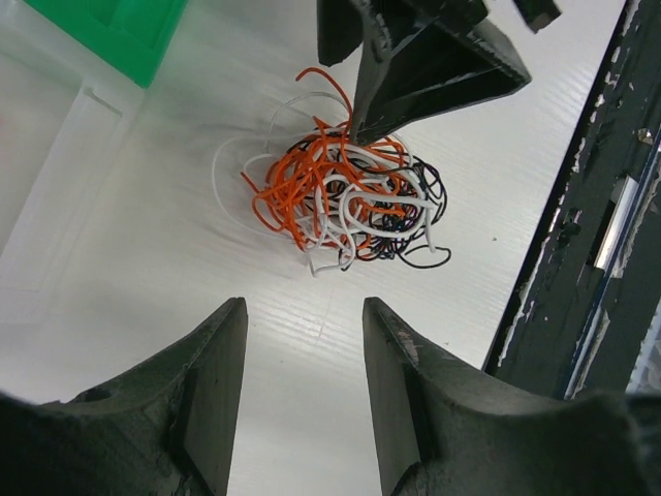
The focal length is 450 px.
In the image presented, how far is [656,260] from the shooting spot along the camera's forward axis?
0.342 m

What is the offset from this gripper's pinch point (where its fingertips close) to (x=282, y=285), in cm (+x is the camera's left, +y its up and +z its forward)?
(2.0, -0.3, 11.3)

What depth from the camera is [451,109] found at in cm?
18.8

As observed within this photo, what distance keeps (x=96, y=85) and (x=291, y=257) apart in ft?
0.435

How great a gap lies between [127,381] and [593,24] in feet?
1.190

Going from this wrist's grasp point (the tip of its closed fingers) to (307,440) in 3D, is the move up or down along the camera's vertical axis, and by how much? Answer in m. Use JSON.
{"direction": "down", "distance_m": 0.101}

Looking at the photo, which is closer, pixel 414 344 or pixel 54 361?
pixel 414 344

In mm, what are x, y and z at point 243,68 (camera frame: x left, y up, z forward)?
(49, 99, 245)

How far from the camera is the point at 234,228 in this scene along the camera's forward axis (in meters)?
0.251

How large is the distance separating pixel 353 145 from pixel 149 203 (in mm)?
114

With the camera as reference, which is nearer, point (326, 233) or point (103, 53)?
point (103, 53)

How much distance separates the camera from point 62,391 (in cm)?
23.1

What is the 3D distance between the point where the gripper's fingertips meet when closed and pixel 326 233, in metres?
0.092

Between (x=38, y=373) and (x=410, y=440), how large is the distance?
0.742 feet

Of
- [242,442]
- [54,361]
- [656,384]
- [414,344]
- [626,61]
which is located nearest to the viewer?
[414,344]

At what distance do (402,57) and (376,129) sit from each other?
0.149ft

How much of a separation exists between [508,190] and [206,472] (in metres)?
0.272

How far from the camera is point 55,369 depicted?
229mm

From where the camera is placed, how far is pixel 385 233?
0.239 m

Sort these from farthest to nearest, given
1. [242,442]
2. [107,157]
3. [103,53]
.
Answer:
[242,442], [107,157], [103,53]

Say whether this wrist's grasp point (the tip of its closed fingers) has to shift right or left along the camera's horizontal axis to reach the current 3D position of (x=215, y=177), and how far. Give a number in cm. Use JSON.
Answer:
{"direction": "left", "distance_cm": 5.5}

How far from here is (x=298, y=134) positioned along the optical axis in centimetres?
25.6

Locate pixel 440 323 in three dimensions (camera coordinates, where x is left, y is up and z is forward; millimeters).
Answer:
(-72, -50, 296)

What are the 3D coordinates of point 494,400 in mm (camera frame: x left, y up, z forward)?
(-25, -23, 68)

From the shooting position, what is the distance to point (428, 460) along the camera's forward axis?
0.226ft

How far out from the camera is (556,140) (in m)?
0.310
